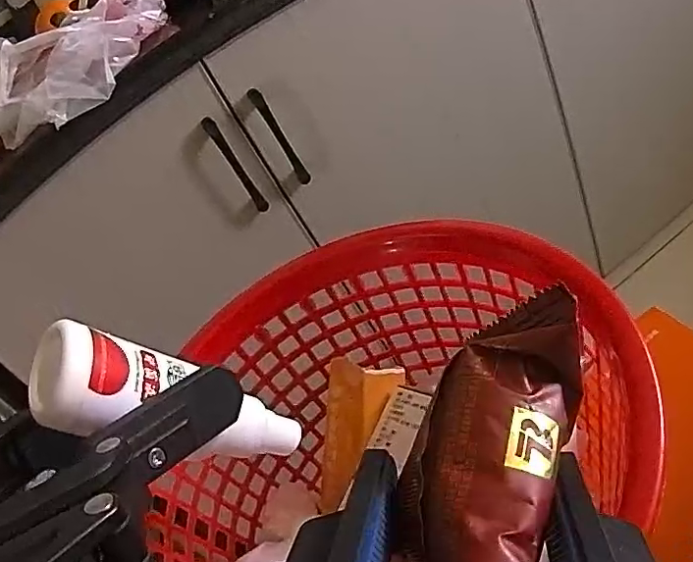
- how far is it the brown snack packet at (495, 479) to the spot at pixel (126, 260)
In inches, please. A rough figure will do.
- Close to 24 in.
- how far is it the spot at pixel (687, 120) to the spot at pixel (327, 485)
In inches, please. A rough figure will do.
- Close to 38 in.
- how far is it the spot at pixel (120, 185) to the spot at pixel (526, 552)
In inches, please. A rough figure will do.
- Close to 23 in.
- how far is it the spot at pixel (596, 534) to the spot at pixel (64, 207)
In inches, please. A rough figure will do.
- Close to 24 in.
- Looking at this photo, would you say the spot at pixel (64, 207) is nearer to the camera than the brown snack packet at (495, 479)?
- no
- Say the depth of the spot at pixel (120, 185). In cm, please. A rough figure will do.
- Estimated at 60 cm.
